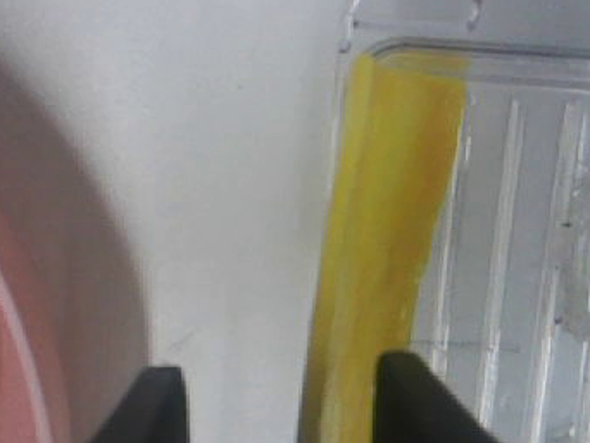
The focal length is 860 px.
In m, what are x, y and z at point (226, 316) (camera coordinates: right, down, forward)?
(-0.016, 0.022, 0.196)

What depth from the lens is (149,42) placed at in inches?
7.29

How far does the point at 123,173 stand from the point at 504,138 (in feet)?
0.274

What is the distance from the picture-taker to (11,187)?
0.192 m

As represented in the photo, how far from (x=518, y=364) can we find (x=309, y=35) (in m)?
0.086

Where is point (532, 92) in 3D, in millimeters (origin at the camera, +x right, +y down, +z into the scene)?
(50, -28, 185)

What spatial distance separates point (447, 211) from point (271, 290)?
43 millimetres

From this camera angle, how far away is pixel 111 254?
194 mm

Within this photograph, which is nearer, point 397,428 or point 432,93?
point 397,428

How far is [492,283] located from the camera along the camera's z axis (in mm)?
193

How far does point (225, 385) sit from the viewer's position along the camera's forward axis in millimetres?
199

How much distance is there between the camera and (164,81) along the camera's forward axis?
0.187 meters

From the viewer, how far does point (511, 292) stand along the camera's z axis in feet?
0.633

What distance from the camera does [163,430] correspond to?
0.100 meters

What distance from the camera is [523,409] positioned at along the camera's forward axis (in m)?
0.198

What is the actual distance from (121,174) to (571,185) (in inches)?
3.87

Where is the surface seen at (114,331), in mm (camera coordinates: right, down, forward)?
(-41, 25, 198)

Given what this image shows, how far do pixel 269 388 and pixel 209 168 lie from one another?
0.173ft

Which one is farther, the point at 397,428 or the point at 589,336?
the point at 589,336

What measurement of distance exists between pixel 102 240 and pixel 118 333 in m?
0.022
